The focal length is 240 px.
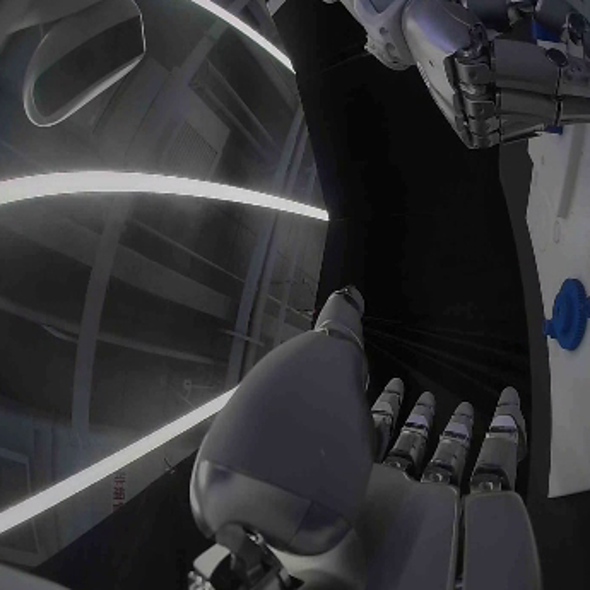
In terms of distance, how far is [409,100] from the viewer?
0.977 metres

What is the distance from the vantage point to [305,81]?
125.4 centimetres

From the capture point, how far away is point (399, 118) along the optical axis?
1.066 m

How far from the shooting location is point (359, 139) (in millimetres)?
1278

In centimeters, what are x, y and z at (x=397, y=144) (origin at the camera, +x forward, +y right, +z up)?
(115.4, 55.7, 71.2)

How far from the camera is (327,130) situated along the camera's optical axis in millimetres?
1371

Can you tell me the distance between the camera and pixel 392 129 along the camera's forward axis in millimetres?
1124

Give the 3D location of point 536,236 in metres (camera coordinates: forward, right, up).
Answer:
(0.209, 0.335, 0.080)

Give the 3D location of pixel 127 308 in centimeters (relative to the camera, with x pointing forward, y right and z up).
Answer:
(172.1, -142.5, -5.6)

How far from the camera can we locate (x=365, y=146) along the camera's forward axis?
1.283m

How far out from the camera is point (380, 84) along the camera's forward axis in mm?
1023

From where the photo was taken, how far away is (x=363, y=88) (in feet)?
3.562
